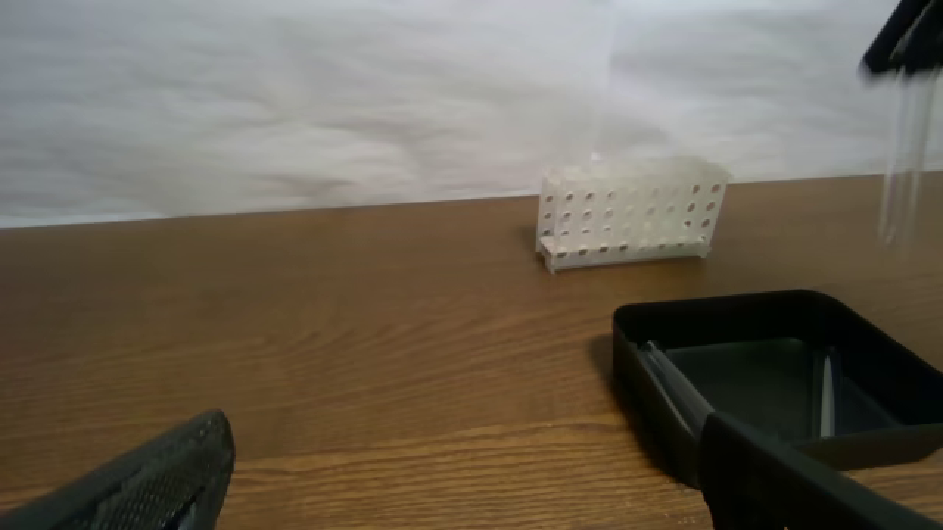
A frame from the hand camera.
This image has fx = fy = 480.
(1) Test item: indicate whether the black tray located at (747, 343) is located left or right of the gripper.
Solution: right
(2) How much lateral travel brings the tool tip in line with the white rack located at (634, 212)? I need it in centimetres.
Solution: 14.5 to the right
(3) Given the gripper's current pointing direction, how far ahead of the fingertips is the white rack? I need it in centimetres.
Solution: 38.0
(4) how far is the black tray in front of gripper along the direction its pointing
I need it in centimetres.
Solution: 25.6
